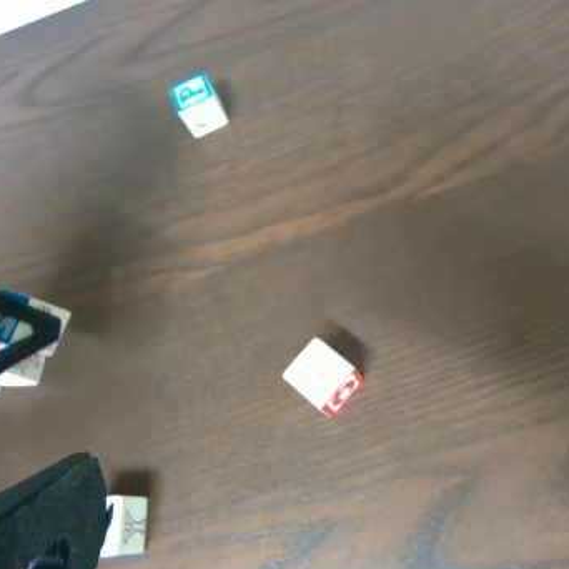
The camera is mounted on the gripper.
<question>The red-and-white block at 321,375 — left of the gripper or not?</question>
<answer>Yes</answer>
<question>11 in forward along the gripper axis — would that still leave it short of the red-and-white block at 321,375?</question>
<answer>No</answer>
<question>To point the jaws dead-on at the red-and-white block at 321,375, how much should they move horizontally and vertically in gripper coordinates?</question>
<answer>Left: 0.9 in, then down: 3.7 in</answer>
